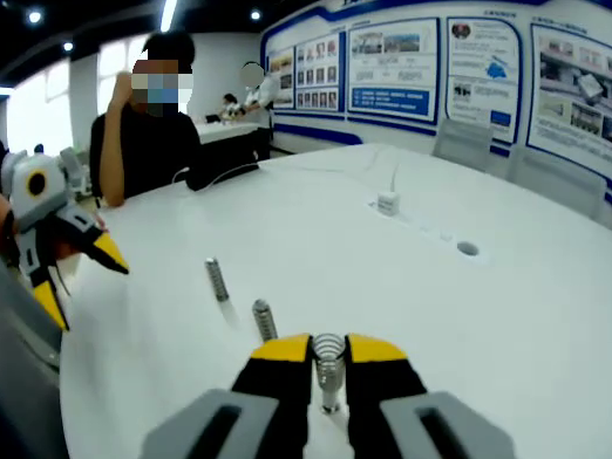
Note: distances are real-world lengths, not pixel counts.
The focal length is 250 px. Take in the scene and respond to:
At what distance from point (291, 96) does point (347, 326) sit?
3956mm

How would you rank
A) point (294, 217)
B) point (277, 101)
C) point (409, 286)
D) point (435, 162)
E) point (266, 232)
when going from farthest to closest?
point (277, 101)
point (435, 162)
point (294, 217)
point (266, 232)
point (409, 286)

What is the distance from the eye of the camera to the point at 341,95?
2.648 m

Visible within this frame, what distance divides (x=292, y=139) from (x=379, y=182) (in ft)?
11.695

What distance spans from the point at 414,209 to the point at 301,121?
3432 mm

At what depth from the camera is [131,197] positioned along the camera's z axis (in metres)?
0.605

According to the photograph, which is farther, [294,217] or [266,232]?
[294,217]

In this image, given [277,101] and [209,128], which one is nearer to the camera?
[209,128]

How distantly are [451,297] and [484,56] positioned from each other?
2065 millimetres

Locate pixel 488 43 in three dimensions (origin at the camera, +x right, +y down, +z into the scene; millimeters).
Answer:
(1364, -1434, 1080)

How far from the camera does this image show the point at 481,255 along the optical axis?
0.312 m

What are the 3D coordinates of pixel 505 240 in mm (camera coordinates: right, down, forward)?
(360, 25, 340)

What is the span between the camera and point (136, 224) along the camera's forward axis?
448 mm

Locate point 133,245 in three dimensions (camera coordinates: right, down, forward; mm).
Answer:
(-323, 32, 376)

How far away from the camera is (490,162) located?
151.9 centimetres

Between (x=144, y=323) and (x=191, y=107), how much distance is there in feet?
15.323

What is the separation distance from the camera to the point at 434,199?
0.505m

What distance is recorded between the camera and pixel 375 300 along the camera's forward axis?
0.262m

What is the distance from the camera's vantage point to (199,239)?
390mm

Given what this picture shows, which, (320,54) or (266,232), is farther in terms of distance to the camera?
(320,54)

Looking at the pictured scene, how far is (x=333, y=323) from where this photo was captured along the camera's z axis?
23.7 centimetres

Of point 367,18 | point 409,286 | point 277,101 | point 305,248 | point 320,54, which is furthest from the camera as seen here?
point 277,101

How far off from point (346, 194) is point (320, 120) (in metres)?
2.955
